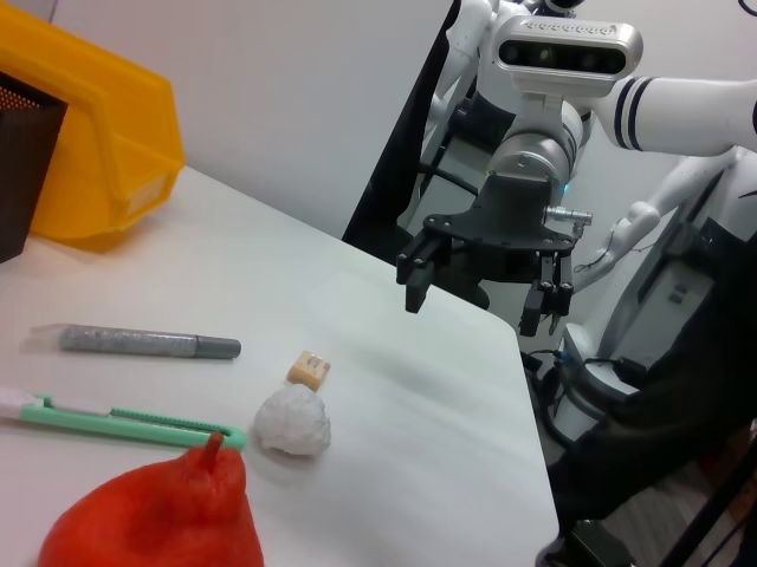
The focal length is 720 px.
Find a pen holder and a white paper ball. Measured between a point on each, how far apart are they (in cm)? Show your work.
Pen holder: at (32, 115), depth ~ 42.3 cm
White paper ball: at (292, 424), depth ~ 39.9 cm
Gap in the image plane ~ 23.4 cm
Depth gap = 42.3 - 39.9 = 2.4 cm
Distance = sqrt(gap in the image plane**2 + depth gap**2) = sqrt(23.4**2 + 2.4**2) = 23.5 cm
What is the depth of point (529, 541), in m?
0.445
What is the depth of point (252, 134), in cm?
86.2
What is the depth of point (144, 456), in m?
0.363
